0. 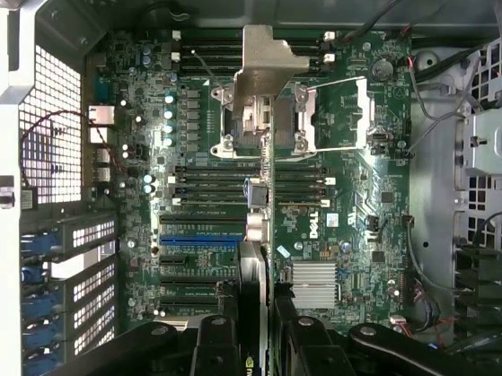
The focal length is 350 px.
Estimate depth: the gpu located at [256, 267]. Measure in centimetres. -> That's 14.7 cm.
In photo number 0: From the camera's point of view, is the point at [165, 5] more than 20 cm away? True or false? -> True
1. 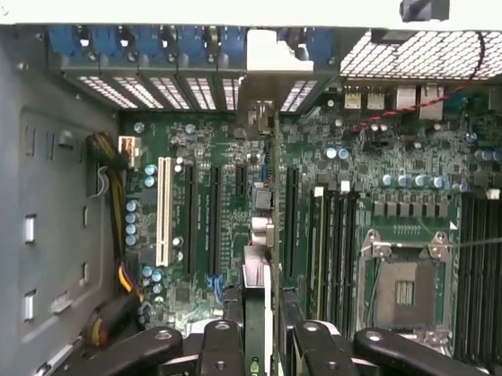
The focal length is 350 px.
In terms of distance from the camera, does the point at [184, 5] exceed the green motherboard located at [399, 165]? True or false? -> False
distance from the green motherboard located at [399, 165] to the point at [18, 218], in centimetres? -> About 26.3 cm, straight-line.
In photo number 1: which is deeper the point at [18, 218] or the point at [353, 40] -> The point at [353, 40] is more distant.
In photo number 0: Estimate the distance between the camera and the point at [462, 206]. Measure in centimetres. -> 35.9 cm.
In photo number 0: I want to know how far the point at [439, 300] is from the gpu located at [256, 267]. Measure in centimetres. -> Looks like 28.3 cm.
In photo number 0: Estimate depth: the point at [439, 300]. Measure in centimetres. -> That's 34.9 cm.
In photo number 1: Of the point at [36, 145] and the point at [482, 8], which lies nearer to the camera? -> The point at [482, 8] is in front.
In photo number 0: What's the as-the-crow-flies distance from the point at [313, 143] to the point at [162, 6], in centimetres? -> roughly 17.9 cm
